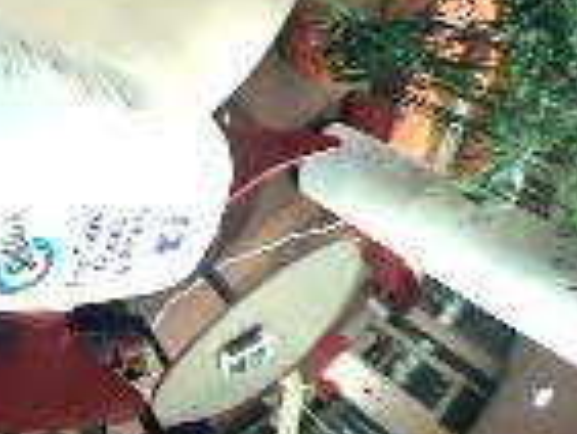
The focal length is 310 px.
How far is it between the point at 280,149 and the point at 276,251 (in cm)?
229.1

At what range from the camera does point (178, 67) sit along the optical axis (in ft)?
1.074

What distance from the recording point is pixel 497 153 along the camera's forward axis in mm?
781

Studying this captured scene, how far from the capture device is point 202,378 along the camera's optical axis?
37.11 inches

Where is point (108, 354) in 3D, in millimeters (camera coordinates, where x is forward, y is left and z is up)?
(1317, 810, -711)

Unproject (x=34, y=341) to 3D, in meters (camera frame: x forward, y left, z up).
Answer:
(0.641, 0.625, -0.380)

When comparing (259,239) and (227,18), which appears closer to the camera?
(227,18)

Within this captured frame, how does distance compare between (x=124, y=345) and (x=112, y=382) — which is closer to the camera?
(x=112, y=382)

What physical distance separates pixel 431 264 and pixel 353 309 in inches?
140.48

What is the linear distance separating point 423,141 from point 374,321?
10.639 feet

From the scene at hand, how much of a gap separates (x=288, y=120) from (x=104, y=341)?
1649 mm

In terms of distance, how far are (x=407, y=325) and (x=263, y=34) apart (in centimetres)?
522.1

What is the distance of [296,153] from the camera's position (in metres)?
0.623

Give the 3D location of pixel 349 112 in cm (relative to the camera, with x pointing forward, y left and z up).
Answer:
(226.3, -48.9, 77.2)

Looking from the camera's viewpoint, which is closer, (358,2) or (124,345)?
(124,345)

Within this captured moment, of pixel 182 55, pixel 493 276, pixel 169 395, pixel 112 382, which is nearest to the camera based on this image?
pixel 182 55

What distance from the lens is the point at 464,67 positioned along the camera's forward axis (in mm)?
857

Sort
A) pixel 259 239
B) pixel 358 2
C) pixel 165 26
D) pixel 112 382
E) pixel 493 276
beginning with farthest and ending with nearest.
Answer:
pixel 259 239, pixel 358 2, pixel 493 276, pixel 112 382, pixel 165 26

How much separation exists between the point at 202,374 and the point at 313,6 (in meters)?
1.699

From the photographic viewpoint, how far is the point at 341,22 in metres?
0.997

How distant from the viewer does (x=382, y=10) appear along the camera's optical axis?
1863mm

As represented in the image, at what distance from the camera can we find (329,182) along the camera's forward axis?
6.346 ft

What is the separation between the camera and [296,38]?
1.241 metres
